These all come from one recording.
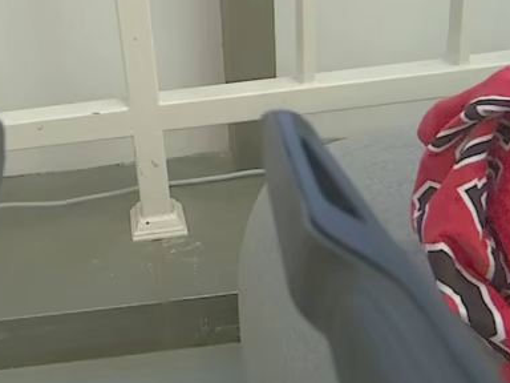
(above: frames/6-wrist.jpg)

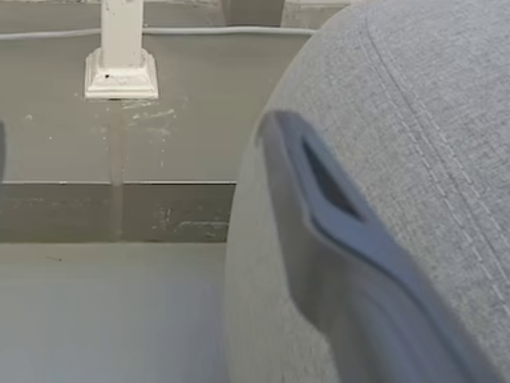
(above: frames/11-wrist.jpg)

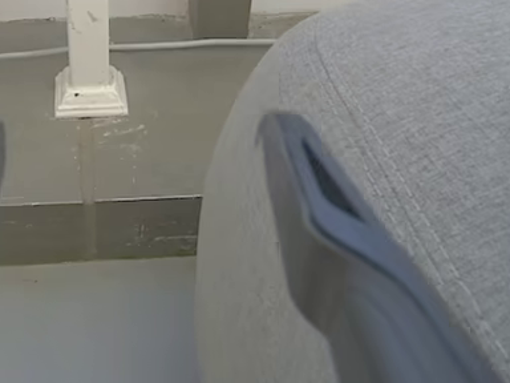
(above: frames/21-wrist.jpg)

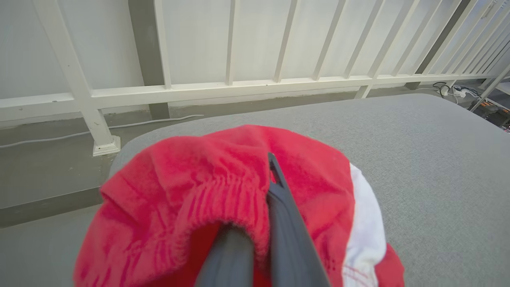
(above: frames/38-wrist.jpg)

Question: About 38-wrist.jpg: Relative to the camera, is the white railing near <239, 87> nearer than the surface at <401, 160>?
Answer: No.

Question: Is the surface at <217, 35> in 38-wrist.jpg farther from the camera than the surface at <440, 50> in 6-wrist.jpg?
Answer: No.

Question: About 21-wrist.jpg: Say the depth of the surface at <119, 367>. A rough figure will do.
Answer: 52 centimetres.

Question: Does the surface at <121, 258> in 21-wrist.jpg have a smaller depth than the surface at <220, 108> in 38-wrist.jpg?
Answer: Yes.

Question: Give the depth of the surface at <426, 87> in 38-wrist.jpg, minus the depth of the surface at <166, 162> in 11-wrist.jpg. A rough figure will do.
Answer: 81 centimetres.

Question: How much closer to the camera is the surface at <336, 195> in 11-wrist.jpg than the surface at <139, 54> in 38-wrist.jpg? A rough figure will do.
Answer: 54 centimetres.

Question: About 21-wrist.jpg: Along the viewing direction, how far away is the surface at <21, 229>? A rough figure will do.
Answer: 54 centimetres.

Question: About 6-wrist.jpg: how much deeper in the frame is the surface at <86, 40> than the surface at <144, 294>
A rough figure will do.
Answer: 20 centimetres.

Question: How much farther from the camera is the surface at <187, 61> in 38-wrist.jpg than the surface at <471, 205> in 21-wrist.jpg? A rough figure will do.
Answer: 55 centimetres.

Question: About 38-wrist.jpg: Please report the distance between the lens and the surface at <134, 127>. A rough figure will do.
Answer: 64 centimetres.

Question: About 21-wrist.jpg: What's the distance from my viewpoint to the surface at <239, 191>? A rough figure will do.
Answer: 30 centimetres.

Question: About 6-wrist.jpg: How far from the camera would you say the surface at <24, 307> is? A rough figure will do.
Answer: 76 centimetres.

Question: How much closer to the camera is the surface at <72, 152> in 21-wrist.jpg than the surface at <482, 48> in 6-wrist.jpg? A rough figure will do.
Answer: 56 centimetres.

